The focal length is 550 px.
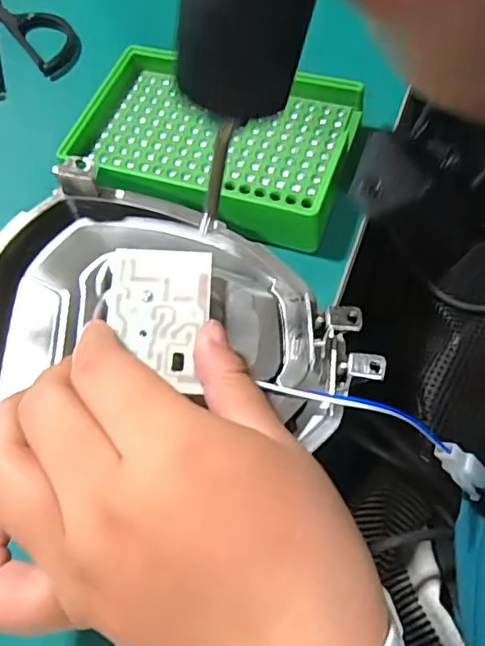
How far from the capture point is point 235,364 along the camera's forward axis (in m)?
0.195

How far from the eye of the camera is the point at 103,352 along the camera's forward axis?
0.173 metres

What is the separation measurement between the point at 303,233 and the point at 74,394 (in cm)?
13.8

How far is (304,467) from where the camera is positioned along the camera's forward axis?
0.170 metres

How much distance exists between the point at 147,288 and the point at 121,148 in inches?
4.52

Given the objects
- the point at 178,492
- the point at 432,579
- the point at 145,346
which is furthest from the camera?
the point at 432,579

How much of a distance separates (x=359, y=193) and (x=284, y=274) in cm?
4.9

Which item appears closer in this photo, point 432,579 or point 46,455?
point 46,455

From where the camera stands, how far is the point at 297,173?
27.7 cm

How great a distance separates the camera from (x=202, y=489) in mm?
147

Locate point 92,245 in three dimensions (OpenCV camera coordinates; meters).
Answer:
(-0.068, -0.035, 0.247)

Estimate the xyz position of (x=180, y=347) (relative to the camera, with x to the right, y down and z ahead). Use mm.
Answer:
(-23, 9, 208)

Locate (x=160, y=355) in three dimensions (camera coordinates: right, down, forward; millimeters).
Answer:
(-31, 12, 206)

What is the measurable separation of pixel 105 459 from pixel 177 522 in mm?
27

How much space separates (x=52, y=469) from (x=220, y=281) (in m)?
0.108

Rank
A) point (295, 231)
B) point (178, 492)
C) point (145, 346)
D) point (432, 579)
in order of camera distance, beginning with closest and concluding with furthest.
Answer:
point (178, 492)
point (145, 346)
point (295, 231)
point (432, 579)

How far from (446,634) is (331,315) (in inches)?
7.07

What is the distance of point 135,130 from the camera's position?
0.986 ft

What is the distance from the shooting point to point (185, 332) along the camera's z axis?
210 millimetres

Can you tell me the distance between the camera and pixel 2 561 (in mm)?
161

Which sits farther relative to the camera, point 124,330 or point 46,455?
point 124,330

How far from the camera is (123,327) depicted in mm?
209
